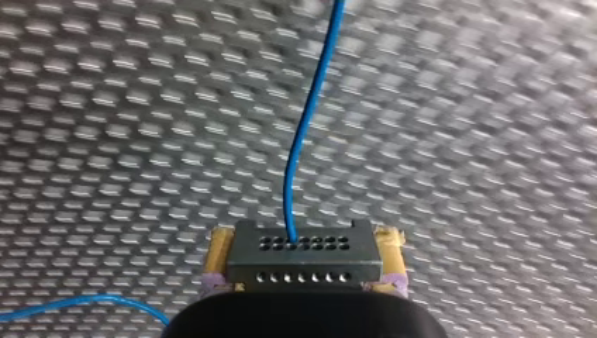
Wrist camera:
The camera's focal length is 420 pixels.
<question>Which sits closer to the camera, pixel [152, 216] or pixel [230, 82], in this frame?</question>
<answer>Pixel [230, 82].</answer>
<question>Camera distance of pixel [538, 151]? Give it in centimeters.</question>
<answer>24.4 cm.</answer>
<question>Range to pixel [579, 96]? Give it in centimeters.</question>
<answer>22.6 cm.</answer>
<question>How much is the distance from pixel [152, 216] to pixel [114, 92]? Give it in centimeters.</question>
<answer>8.7 cm.</answer>
<question>Less than 39 cm from the camera: is that where pixel [114, 92] is? Write 1 for yes and 0 for no.</question>
<answer>1</answer>
<question>How far away does pixel [325, 193] sit from the point where this was shot? Give it in centimeters.</question>
<answer>26.8 cm.</answer>
